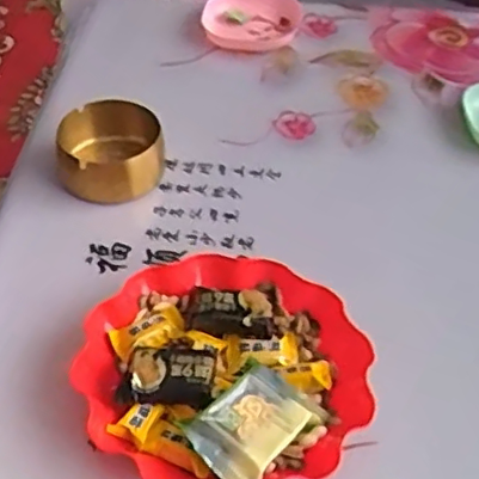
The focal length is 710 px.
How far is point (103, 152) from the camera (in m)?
0.749
